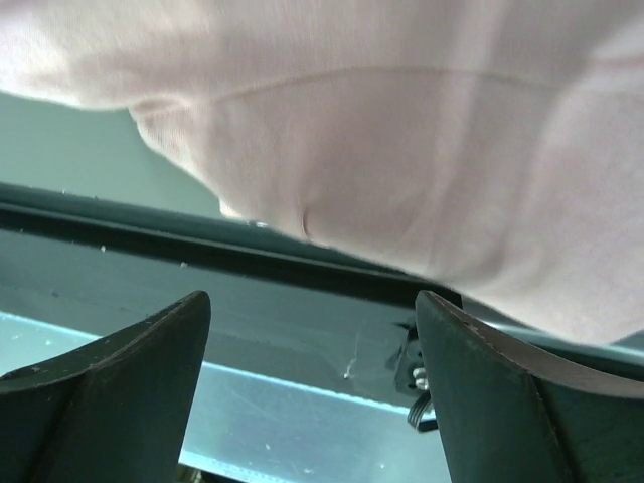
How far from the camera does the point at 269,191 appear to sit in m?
0.119

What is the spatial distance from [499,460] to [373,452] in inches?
12.78

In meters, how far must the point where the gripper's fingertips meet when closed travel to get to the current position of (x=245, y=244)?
0.069

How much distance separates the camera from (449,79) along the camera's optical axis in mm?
113

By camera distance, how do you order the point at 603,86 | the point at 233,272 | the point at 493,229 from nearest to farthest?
the point at 603,86 < the point at 493,229 < the point at 233,272

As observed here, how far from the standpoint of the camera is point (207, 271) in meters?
0.219

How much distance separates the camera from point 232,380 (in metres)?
0.320

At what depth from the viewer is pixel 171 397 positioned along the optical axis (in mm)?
108

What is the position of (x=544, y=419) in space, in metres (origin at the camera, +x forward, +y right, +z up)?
(0.066, 0.038, -0.029)

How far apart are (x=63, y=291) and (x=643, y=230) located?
0.329m

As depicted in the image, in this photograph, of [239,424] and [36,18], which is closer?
[36,18]

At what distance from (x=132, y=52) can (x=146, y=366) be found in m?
0.087

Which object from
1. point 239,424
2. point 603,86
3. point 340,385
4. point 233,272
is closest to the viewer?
point 603,86

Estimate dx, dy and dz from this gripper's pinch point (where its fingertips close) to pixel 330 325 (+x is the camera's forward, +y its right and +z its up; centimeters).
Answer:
(7.7, 0.9, -2.6)

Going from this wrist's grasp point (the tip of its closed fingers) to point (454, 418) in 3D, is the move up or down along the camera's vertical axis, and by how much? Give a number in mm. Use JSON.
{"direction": "down", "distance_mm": 28}

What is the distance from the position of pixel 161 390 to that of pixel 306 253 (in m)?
0.107

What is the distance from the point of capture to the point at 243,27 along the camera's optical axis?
10.3cm

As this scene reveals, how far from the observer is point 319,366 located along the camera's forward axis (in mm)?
264

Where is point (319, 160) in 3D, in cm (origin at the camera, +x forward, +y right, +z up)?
(11.8, -0.1, 2.5)

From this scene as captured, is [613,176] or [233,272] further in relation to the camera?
[233,272]

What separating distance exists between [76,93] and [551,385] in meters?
0.146

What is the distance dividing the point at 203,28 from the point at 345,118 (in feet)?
0.148

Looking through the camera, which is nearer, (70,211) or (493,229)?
(493,229)

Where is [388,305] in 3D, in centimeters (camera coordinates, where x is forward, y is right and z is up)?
(20.2, 3.4, -3.1)

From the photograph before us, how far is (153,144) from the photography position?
0.404ft

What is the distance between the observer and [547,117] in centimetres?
11.4

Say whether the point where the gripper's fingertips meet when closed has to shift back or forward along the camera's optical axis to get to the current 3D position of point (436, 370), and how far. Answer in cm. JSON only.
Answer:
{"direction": "back", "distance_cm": 2.4}
